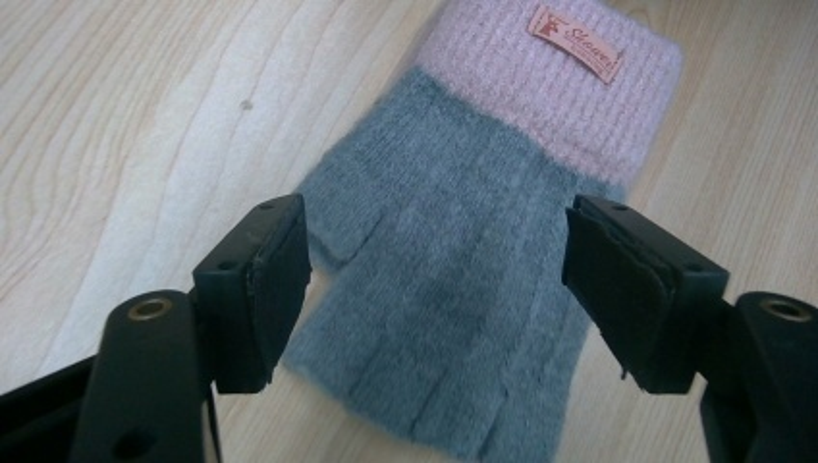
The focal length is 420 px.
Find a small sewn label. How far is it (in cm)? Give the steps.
Location: (552, 26)
Edges: (569, 53), (586, 28)
Span in the image = √((586 − 569)² + (53 − 28)²) = 30 px
Physical span ≈ 1.0 cm
Depth = focal length × physical span ÷ span in the image = 420 × 1.0 ÷ 30 = 14.0 cm
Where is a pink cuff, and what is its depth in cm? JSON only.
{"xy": [504, 72], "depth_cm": 14.4}
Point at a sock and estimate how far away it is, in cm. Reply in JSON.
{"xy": [438, 340], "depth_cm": 14.2}
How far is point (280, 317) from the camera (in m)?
0.086
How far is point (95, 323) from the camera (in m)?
0.136
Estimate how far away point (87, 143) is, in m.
0.146
